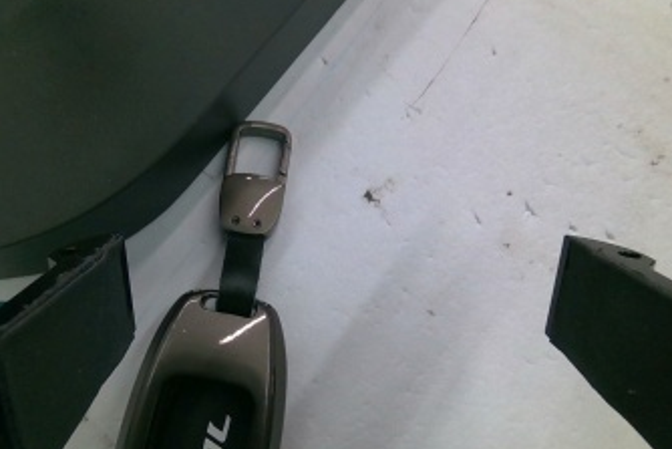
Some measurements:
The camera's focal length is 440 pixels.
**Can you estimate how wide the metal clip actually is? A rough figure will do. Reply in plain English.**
The metal clip is roughly 20 millimetres across.

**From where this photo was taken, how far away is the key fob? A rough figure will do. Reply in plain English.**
The estimated depth of the key fob from the camera is 117 millimetres.

